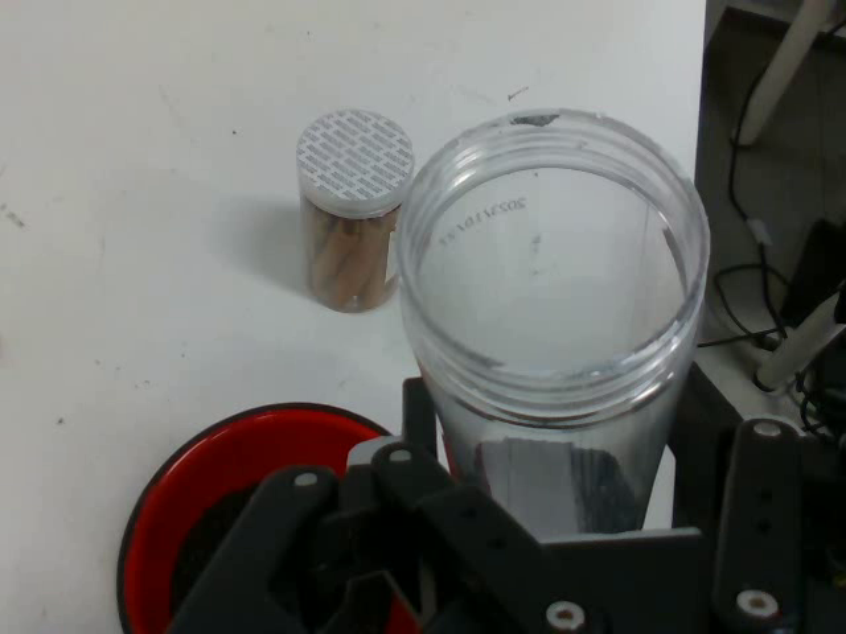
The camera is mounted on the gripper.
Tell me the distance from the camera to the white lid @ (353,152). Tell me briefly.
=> Maybe 42.9 centimeters.
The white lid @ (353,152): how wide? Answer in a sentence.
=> It measures about 6.1 centimeters.
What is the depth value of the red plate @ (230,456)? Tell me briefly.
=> Depth: 41.5 centimeters.
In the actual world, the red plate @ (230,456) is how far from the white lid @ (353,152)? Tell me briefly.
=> About 17.3 centimeters, straight-line.
